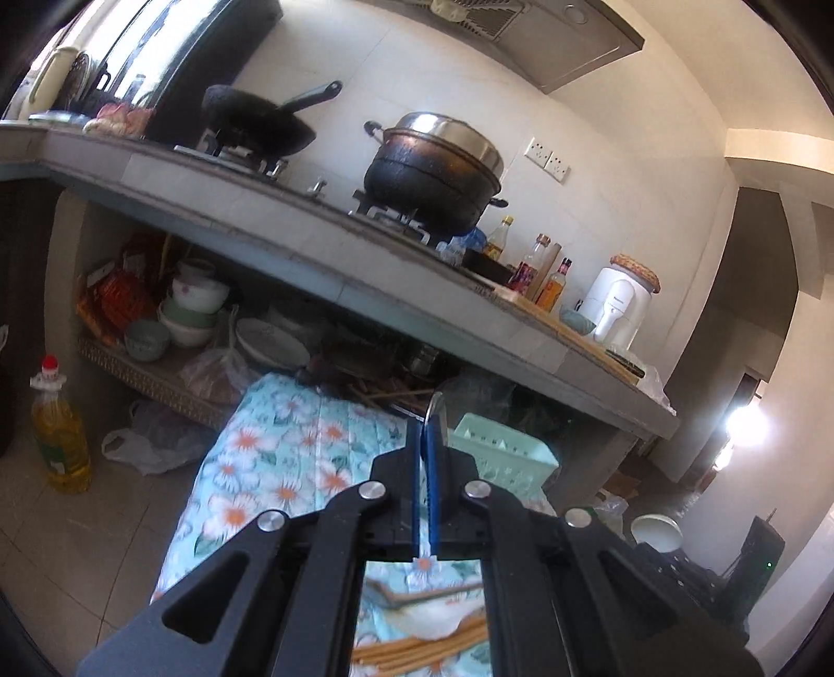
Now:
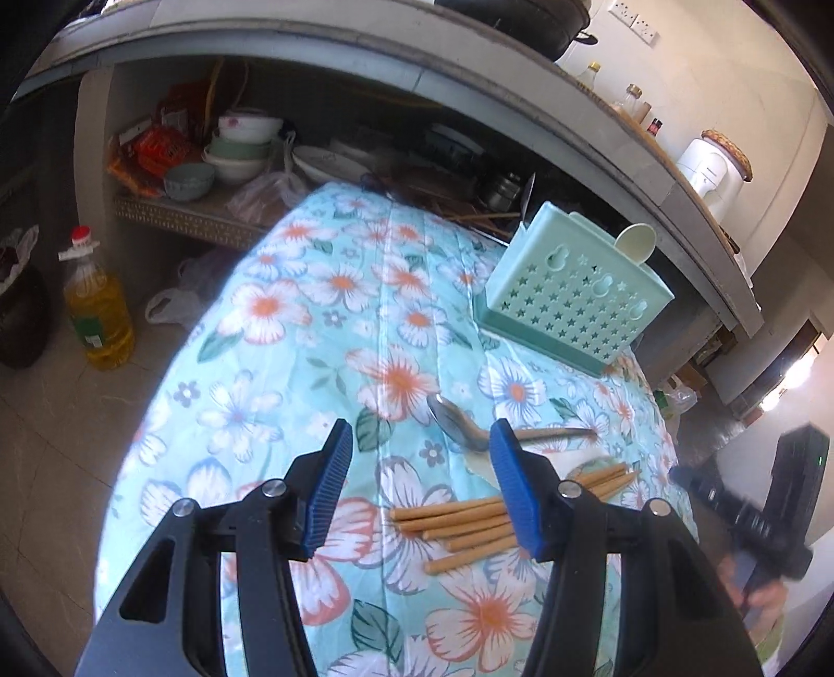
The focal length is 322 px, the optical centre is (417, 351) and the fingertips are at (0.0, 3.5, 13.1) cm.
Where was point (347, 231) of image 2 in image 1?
[286, 439]
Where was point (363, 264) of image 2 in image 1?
[300, 472]
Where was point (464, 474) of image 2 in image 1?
[385, 625]
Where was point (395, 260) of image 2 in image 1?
[325, 465]
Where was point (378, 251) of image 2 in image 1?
[310, 457]
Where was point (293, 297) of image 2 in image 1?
[253, 508]
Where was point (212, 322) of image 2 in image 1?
[198, 523]
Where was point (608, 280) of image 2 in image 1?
[495, 468]
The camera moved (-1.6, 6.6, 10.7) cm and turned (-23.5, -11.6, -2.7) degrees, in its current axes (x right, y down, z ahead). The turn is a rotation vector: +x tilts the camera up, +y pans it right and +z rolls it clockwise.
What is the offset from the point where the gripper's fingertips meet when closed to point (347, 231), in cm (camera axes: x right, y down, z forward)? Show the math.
In image 1: (286, 439)
Lens distortion: too large to triangulate
Depth ≈ 31.5 cm
Right of the camera ≈ -7.3 cm
Down from the camera ≈ -12.5 cm
From the fingertips = (right, down, depth) - fingertips = (-7.3, -12.5, 31.5) - (0.0, 3.5, 13.1) = (-7.3, -16.0, 18.4) cm
Would closing now pinch that exact spot? no
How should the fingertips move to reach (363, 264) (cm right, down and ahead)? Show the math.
In image 1: (300, 472)
Lens distortion: too large to triangulate
Depth ≈ 29.0 cm
Right of the camera ≈ -5.0 cm
Down from the camera ≈ -8.1 cm
From the fingertips = (right, down, depth) - fingertips = (-5.0, -8.1, 29.0) - (0.0, 3.5, 13.1) = (-5.0, -11.6, 15.9) cm
Would closing now pinch that exact spot? no
